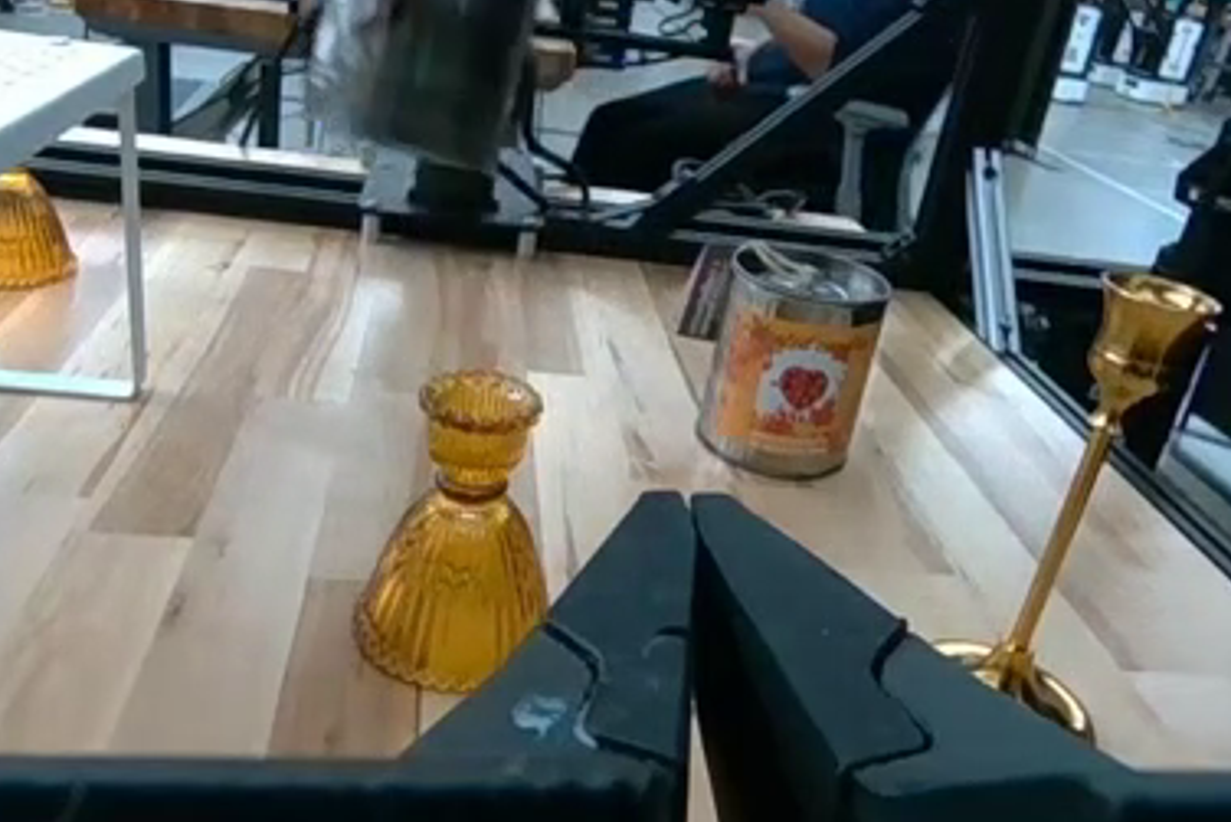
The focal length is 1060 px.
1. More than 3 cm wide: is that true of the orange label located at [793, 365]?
Yep
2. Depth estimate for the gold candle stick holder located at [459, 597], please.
It's roughly 34.8 cm from the lens.
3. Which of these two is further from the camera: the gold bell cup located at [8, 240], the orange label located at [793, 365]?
I'd go with the gold bell cup.
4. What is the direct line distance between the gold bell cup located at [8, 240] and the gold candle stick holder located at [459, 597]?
It comes to 39.0 cm.
